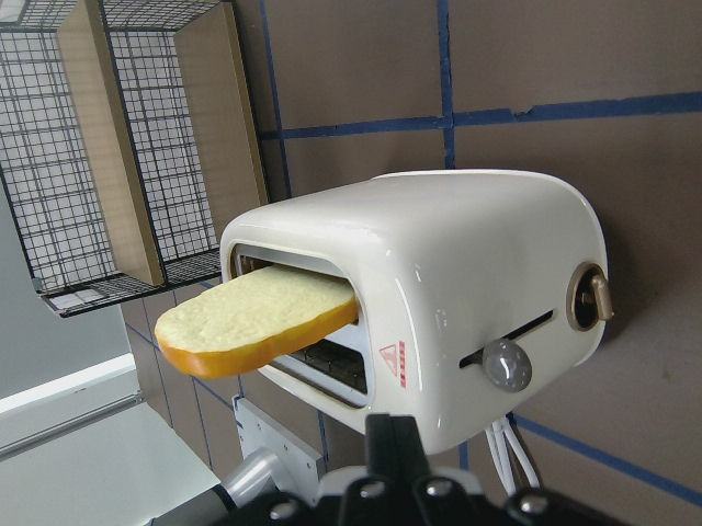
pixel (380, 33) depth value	41.6cm
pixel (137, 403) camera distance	152.7cm
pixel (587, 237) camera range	29.4cm
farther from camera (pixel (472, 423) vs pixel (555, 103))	pixel (555, 103)
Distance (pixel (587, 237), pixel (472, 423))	13.0cm
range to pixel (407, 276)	23.0cm
